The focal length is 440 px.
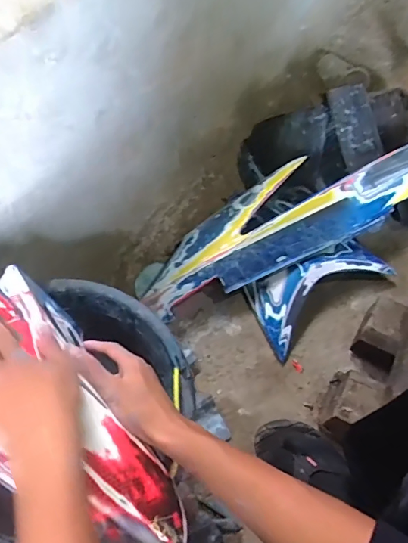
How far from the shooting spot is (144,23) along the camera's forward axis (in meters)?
0.591

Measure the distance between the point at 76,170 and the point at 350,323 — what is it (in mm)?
532

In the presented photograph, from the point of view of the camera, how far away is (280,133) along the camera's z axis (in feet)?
2.907

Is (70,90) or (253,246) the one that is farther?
(253,246)

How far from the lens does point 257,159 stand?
3.022ft

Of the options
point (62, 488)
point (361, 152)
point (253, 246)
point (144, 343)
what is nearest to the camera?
point (62, 488)

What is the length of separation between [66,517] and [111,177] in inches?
21.53

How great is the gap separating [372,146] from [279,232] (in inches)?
10.26

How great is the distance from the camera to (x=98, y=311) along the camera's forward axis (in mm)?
591

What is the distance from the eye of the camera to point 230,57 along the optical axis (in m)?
0.830

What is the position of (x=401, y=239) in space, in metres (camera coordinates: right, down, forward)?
(0.398, -0.063, 0.897)

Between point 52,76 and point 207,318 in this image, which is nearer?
point 52,76

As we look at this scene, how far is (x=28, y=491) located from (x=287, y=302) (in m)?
0.549

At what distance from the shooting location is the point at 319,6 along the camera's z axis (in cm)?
102.7

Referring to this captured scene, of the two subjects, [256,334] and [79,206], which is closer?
[79,206]

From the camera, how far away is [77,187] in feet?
2.211

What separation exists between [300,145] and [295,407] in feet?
1.618

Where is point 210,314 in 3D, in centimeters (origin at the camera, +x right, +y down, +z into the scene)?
(1.1, 8.0, 80.7)

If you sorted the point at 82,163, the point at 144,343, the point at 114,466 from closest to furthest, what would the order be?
the point at 114,466 < the point at 144,343 < the point at 82,163

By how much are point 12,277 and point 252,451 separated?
1.530 ft

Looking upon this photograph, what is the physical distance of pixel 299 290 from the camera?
771mm

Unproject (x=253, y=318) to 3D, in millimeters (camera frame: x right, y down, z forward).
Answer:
(89, 87, 795)

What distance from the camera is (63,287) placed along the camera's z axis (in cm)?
55.8
